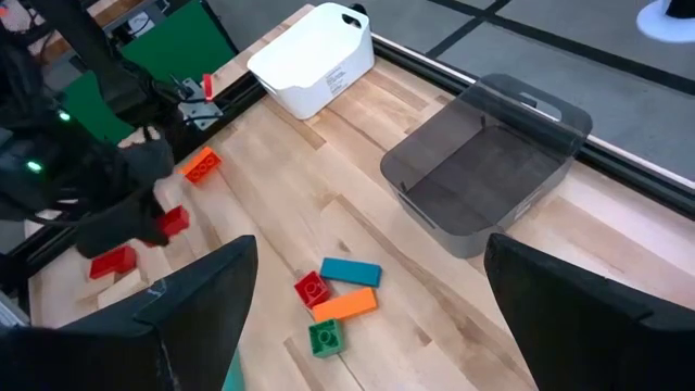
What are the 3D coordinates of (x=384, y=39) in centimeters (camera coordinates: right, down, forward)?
(7.0, -28.1, 63.8)

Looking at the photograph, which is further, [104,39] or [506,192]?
[104,39]

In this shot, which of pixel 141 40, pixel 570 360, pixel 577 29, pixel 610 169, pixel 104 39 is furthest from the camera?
pixel 577 29

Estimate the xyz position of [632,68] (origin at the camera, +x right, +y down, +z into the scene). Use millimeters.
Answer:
(1190, -522, 1450)

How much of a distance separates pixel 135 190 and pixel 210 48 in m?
1.309

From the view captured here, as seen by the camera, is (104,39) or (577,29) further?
(577,29)

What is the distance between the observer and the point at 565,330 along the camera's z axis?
0.074 meters

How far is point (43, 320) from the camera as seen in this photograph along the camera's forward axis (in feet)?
1.785

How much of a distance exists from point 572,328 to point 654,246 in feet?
1.253

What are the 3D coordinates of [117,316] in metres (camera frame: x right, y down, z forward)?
(-0.039, 0.021, 0.060)

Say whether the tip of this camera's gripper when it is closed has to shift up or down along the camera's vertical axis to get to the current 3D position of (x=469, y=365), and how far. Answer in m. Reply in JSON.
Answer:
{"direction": "down", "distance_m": 0.149}

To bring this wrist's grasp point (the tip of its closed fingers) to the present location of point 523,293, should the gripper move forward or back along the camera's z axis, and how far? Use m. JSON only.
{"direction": "back", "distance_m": 0.022}

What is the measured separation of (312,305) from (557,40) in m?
1.842

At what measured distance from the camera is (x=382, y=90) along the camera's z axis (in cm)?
58.8

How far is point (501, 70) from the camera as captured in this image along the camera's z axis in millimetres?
1663

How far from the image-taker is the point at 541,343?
0.268ft

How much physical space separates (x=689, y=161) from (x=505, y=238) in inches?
61.33

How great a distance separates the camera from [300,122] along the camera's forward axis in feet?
1.998

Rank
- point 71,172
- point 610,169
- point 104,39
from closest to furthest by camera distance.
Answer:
point 71,172 < point 610,169 < point 104,39

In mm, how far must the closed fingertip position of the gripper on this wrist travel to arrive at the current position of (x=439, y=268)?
316

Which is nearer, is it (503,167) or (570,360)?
(570,360)

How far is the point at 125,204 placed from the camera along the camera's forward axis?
0.384 m

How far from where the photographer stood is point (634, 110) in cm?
134.4

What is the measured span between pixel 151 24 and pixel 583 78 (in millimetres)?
1791

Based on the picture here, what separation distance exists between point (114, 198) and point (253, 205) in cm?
18.9

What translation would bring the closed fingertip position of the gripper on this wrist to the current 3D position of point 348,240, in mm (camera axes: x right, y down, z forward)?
(-9, 41, 349)

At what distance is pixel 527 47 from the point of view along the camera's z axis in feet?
5.565
